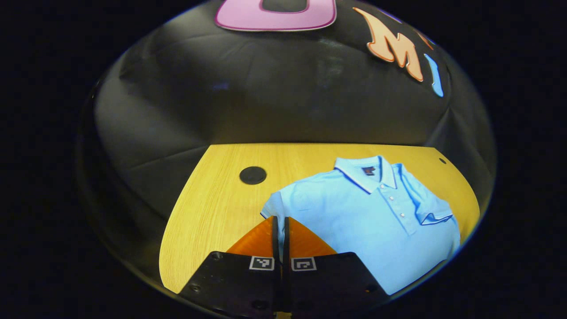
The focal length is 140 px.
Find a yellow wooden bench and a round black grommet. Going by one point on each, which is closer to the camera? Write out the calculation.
Yellow wooden bench: at (208, 208), depth ~ 20.0 cm
Round black grommet: at (253, 175), depth ~ 26.5 cm
Comparison: 20.0 < 26.5
Closer to the camera: yellow wooden bench
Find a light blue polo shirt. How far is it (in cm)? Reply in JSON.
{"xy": [367, 212], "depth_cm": 19.6}
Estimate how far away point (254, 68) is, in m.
0.228
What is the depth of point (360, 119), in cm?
32.8
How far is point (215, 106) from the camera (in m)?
0.268
